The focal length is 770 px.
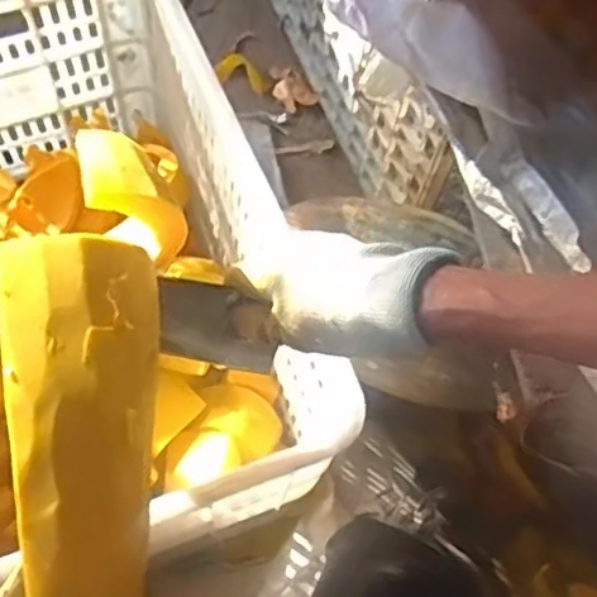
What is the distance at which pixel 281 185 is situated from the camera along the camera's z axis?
0.919 metres

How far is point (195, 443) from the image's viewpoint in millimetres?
744

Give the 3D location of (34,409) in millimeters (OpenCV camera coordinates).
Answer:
(-114, 48, 326)

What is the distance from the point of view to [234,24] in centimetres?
101.3

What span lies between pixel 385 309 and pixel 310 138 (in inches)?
23.09

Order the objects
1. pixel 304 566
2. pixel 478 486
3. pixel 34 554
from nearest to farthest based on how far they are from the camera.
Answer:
pixel 34 554
pixel 304 566
pixel 478 486

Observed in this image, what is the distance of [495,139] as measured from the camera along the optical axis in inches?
21.28

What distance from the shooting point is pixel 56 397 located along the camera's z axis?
1.078 feet

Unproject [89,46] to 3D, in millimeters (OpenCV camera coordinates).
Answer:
(-212, -254, 778)

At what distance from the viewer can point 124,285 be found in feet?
1.186

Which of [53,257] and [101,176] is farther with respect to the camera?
[101,176]

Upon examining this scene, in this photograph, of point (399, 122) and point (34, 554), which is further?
point (399, 122)

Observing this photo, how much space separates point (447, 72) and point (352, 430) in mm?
246

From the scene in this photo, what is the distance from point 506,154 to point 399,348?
198mm

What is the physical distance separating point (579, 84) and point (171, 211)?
0.988ft

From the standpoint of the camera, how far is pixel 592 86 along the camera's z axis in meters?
0.539

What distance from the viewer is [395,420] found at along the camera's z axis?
0.836 meters

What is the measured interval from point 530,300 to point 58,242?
0.228 meters

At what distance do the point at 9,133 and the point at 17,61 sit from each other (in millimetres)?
104

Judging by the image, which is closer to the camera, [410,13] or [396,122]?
[410,13]

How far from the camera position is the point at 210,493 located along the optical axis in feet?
1.734

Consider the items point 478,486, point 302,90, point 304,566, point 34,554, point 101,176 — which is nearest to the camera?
point 34,554

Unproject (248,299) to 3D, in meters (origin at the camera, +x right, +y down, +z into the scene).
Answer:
(-0.030, 0.001, 0.462)
